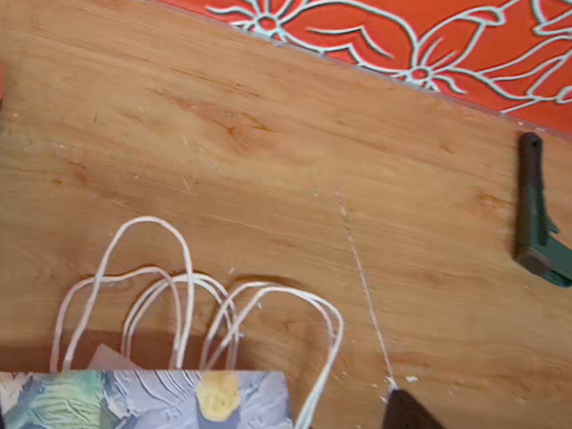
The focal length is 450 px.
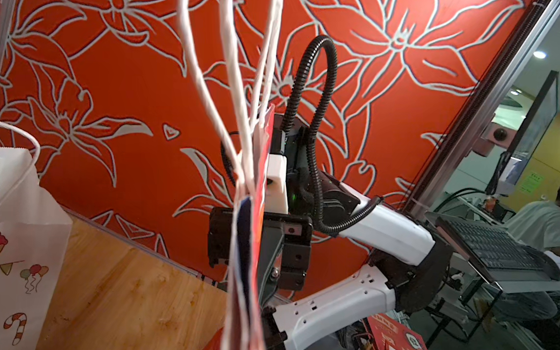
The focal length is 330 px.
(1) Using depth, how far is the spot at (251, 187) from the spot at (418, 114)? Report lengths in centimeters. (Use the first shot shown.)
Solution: ~28.5 centimetres
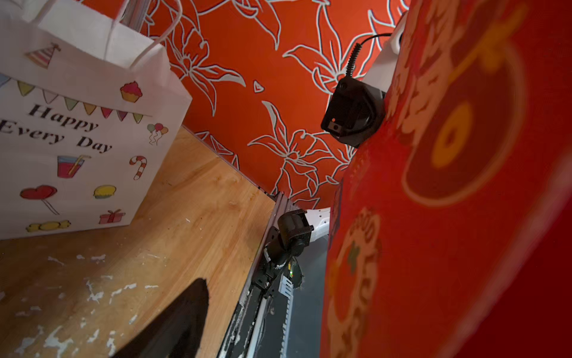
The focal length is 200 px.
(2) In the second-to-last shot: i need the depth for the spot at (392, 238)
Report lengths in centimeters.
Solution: ~49.2 centimetres
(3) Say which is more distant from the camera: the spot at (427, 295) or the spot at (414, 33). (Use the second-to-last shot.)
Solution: the spot at (414, 33)
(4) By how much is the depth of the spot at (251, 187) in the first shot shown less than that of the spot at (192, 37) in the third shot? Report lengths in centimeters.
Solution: 26.2 centimetres
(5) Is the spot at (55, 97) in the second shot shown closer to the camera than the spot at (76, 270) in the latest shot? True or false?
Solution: false
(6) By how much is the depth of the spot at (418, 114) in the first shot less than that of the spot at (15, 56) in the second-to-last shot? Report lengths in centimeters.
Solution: 9.7 centimetres
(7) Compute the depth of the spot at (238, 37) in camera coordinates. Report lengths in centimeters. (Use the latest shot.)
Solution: ~65.7 centimetres
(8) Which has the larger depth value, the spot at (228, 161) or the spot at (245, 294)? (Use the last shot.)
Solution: the spot at (228, 161)
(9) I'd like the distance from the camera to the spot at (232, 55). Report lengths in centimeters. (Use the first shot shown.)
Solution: ~49.6 centimetres
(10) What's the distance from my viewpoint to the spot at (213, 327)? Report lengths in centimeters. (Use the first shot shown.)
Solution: ~32.9 centimetres
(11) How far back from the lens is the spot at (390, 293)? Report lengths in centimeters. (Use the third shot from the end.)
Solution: ~43.6 centimetres
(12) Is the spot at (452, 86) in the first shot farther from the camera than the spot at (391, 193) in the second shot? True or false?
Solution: false
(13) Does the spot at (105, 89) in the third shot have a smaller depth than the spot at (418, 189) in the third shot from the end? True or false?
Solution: true
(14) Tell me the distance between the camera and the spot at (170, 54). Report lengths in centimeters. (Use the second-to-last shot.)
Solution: ~70.3 centimetres
